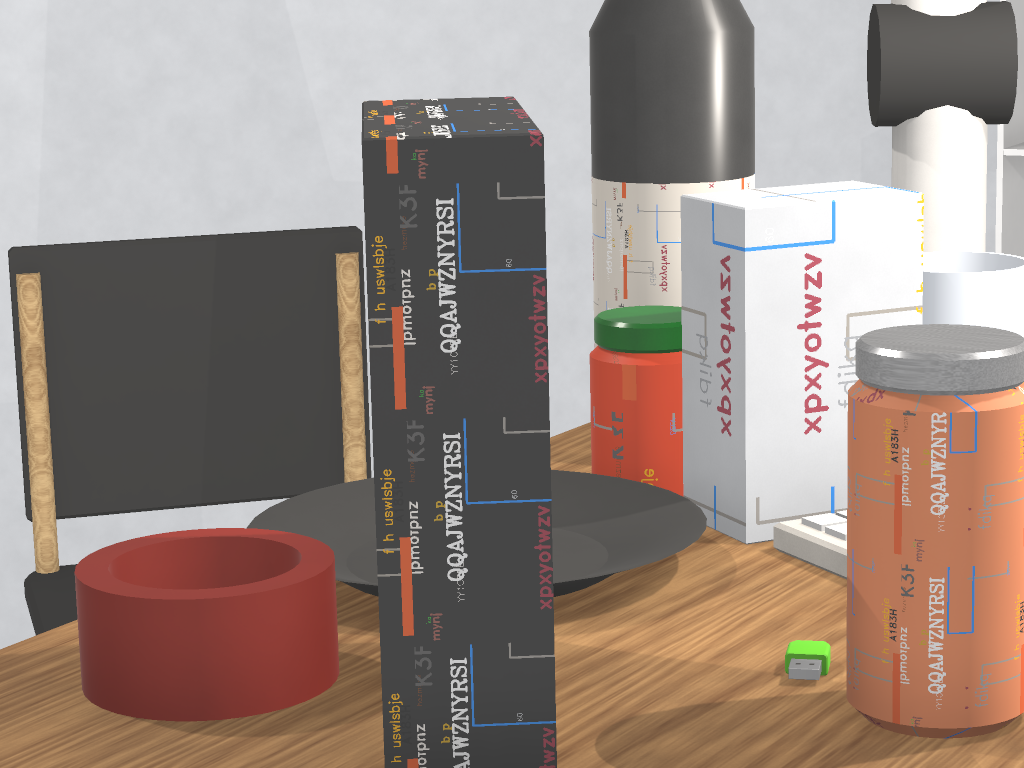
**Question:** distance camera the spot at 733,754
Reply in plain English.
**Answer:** Looks like 838 millimeters.

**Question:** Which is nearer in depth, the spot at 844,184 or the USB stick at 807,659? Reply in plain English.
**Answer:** The USB stick at 807,659, by the look of it.

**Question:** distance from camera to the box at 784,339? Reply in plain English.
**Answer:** Looks like 1097 millimeters.

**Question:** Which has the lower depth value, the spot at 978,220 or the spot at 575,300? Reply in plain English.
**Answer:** That's the spot at 978,220.

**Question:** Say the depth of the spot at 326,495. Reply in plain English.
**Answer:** About 1145 millimeters.

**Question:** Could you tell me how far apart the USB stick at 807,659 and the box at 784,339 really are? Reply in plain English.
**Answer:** approx 220 millimeters

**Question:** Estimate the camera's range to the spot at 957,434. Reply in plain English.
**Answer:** Its depth is about 820 millimeters.

